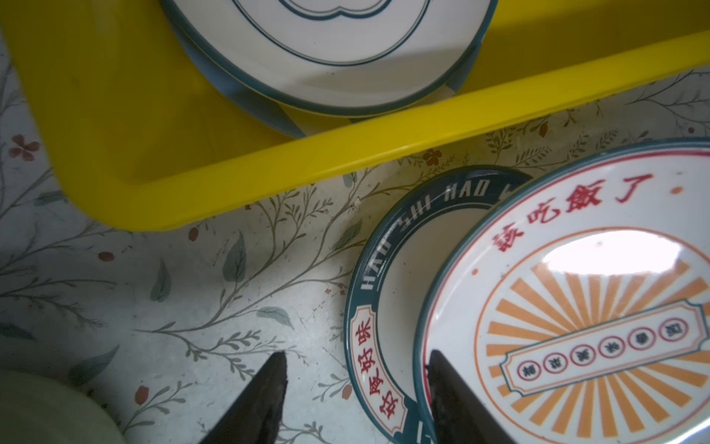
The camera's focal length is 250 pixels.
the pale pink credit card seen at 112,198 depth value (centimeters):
not in the image
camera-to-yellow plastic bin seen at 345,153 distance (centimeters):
7.9
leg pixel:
not found
